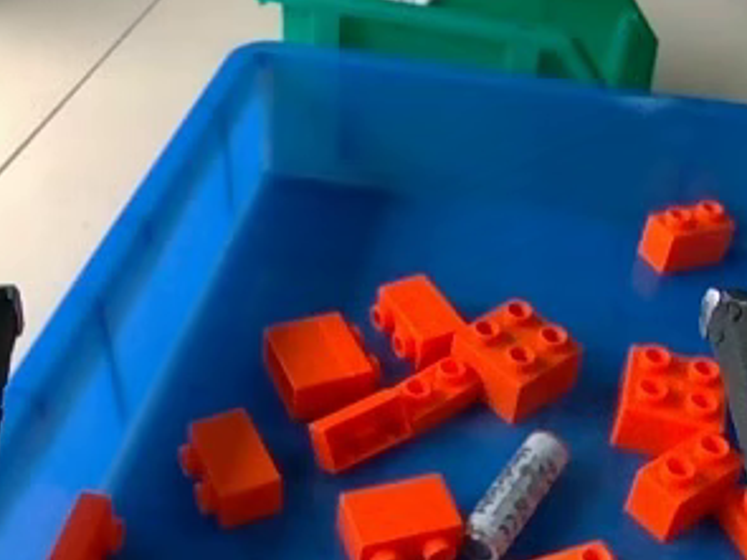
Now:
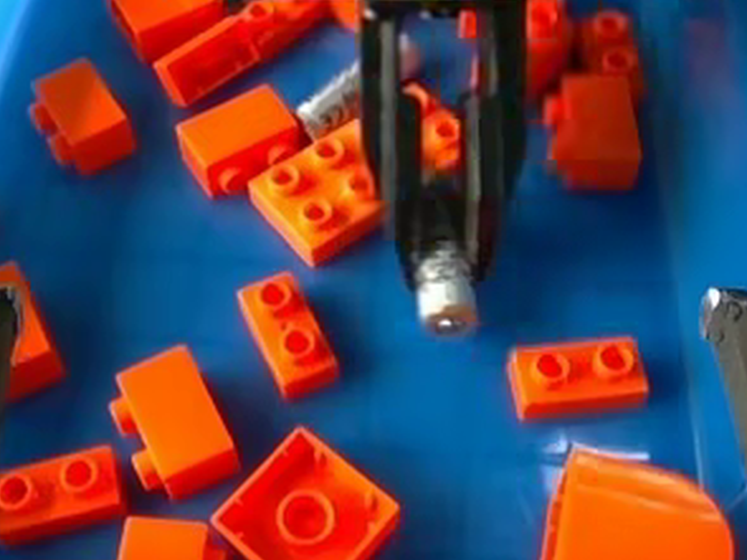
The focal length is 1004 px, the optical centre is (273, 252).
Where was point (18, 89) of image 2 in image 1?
[168, 427]
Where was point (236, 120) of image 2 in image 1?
[400, 504]
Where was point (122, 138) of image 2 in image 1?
[271, 497]
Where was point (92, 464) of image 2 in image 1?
out of view
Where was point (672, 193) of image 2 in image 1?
out of view
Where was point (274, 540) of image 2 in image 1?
out of view
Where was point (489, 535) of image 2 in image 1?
out of view
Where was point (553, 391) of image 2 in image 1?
out of view
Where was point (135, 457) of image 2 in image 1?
out of view
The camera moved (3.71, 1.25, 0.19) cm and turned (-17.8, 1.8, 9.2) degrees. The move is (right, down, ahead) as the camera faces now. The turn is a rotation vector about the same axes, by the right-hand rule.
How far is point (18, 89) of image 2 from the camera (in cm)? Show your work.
Match in image 1: (168, 427)
Lens distortion: small
Corrected for the turn = (168, 427) rotated by (17.8, -1.8, -9.2) degrees = (141, 131)
Disparity in x = 141 - 18 = 123 px
Pixels from centre = 141 - 273 = -132 px
Depth = (focal length * move right - pixels from centre * move ahead) / disparity = (1004 * 3.71 - (-132) * 0.19) / 123 = (3724.84 - (-25.08)) / 123 = 3749.92 / 123 = 30.5 cm
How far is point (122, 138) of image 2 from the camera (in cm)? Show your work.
Match in image 1: (271, 497)
Lens distortion: small
Corrected for the turn = (271, 497) rotated by (17.8, -1.8, -9.2) degrees = (253, 181)
Disparity in x = 253 - 122 = 131 px
Pixels from centre = 253 - 273 = -20 px
Depth = (focal length * move right - pixels from centre * move ahead) / disparity = (1004 * 3.71 - (-20) * 0.19) / 131 = (3724.84 - (-3.8)) / 131 = 3728.64 / 131 = 28.5 cm
